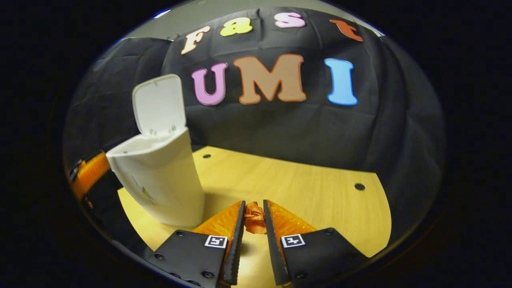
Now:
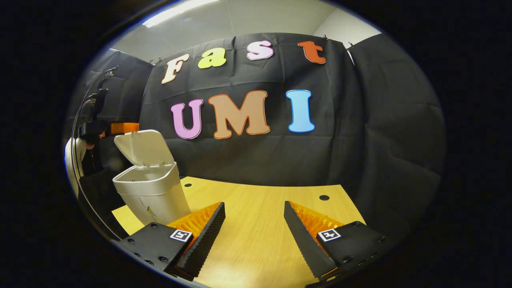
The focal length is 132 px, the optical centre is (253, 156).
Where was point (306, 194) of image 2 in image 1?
[340, 179]
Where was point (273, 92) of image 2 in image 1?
[308, 59]
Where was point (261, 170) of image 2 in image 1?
[292, 143]
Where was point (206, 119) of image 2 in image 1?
[231, 83]
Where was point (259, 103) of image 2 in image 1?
[293, 67]
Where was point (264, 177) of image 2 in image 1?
[294, 153]
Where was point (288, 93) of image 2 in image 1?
[327, 61]
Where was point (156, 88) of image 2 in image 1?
[175, 59]
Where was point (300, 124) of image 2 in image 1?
[341, 95]
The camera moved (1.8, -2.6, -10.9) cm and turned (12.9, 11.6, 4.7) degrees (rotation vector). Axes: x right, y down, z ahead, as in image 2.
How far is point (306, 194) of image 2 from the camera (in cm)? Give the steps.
Same point in image 1: (340, 179)
Lens distortion: too large to triangulate
Depth by eye ~ 62.5 cm
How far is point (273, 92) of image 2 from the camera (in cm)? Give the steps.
Same point in image 1: (308, 59)
Lens distortion: too large to triangulate
Depth by eye ~ 68.5 cm
